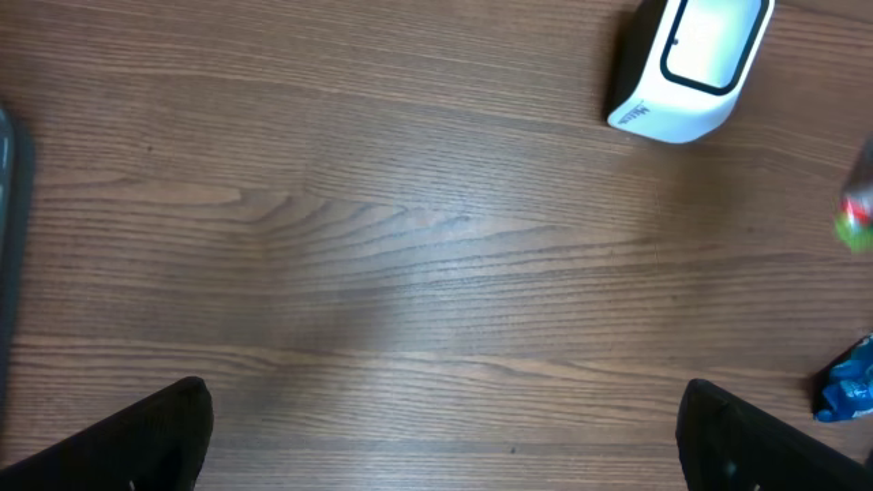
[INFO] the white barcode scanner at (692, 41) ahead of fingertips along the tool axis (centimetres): 30.9
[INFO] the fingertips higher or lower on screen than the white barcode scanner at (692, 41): lower
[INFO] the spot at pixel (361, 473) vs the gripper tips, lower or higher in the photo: lower
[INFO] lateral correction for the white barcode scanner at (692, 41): right
